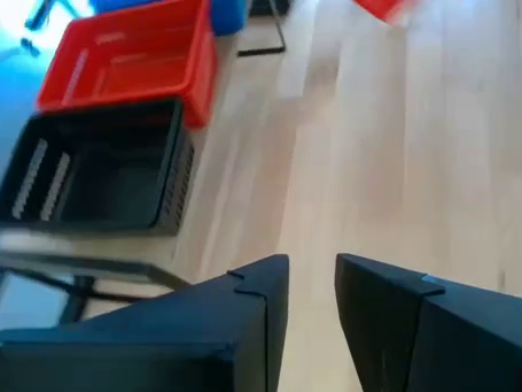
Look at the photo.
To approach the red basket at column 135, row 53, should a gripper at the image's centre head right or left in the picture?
left

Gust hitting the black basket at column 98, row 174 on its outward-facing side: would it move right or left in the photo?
right

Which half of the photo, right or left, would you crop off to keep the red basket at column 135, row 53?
right

